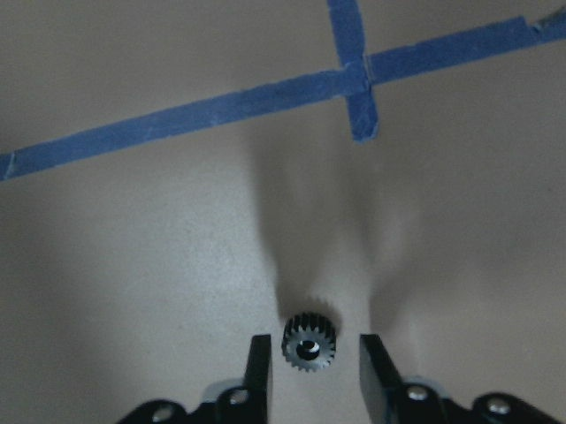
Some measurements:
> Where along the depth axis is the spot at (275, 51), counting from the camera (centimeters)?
14.1 cm.
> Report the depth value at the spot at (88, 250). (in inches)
That's 6.8 in.
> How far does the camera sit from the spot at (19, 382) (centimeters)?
It's 19.8 cm away.
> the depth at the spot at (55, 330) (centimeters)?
Looks like 18.6 cm.
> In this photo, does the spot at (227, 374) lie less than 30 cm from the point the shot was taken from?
Yes
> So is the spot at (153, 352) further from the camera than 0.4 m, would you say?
No
